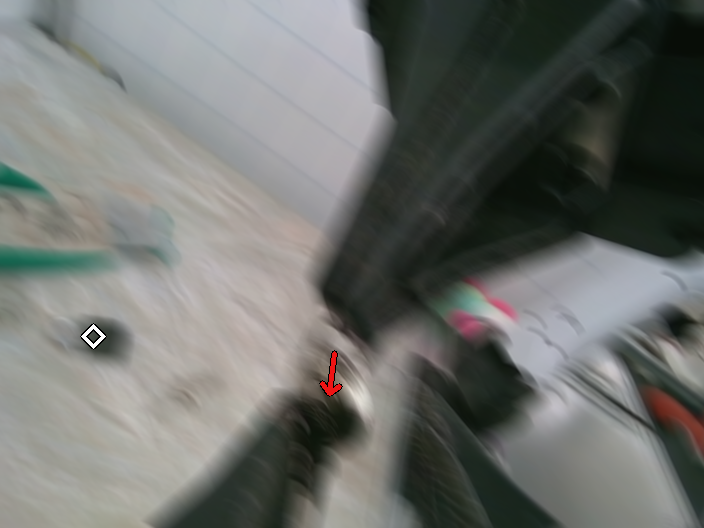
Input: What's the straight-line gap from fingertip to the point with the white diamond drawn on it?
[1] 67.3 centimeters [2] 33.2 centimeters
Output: [2] 33.2 centimeters
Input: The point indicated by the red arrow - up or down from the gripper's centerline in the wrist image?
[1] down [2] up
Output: [2] up
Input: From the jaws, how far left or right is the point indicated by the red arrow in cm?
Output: left: 0.5 centimeters
